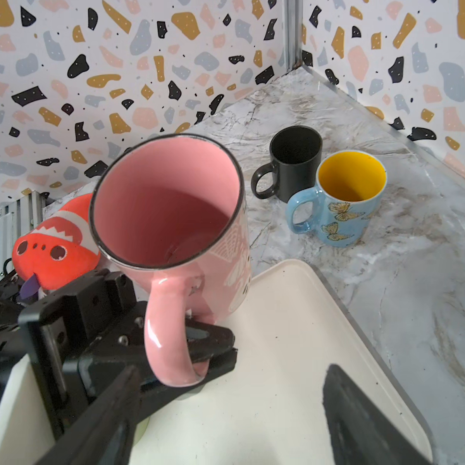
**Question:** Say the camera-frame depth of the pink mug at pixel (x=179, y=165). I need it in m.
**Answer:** About 0.177 m.

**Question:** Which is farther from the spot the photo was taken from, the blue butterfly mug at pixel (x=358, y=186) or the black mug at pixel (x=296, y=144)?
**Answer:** The black mug is farther.

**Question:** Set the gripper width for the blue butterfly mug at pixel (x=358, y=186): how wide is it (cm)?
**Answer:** Just about 8.2 cm.

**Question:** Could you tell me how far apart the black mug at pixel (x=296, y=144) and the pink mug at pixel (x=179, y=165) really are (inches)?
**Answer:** Estimated: 12.8 in.

